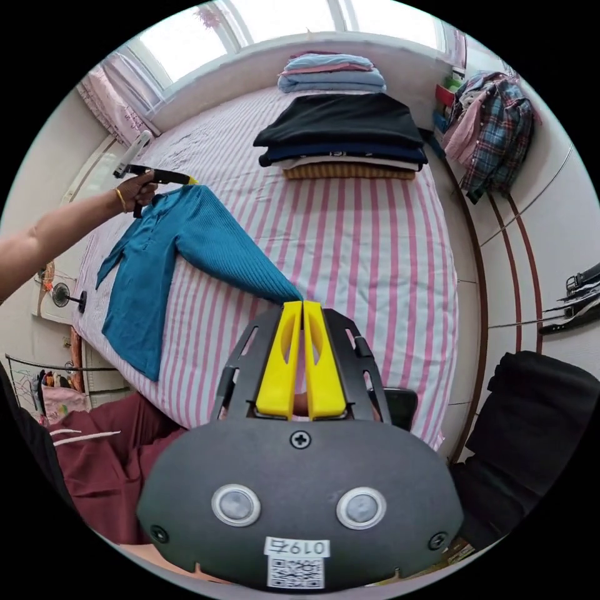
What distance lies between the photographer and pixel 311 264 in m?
0.31

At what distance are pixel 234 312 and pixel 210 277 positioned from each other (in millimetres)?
114

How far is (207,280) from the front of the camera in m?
0.37

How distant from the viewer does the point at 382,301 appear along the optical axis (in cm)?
27.2

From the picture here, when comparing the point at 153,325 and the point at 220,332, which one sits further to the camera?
the point at 153,325

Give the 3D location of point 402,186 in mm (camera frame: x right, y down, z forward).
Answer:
(221, -261, 296)

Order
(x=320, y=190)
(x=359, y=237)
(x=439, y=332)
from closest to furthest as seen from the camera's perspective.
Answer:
(x=439, y=332), (x=359, y=237), (x=320, y=190)

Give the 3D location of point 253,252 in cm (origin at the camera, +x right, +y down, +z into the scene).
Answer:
(-9.9, -10.6, 33.7)

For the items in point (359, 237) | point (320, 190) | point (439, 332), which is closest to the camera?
point (439, 332)

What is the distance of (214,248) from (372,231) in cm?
34.4

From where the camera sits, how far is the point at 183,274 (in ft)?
1.30

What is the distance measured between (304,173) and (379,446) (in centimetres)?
46.3

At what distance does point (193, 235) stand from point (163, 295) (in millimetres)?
186

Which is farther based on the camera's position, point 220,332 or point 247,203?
point 247,203

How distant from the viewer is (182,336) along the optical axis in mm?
360

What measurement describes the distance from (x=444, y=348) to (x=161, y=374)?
640 mm

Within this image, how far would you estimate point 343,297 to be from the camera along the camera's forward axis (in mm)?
289

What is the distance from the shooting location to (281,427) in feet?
0.15

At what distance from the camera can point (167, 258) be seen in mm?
410

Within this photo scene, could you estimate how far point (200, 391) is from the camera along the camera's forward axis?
1.043 ft

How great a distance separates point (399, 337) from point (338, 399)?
242mm

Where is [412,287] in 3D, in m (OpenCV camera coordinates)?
(0.186, -0.029, 0.263)

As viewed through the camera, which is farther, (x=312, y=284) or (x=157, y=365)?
(x=157, y=365)
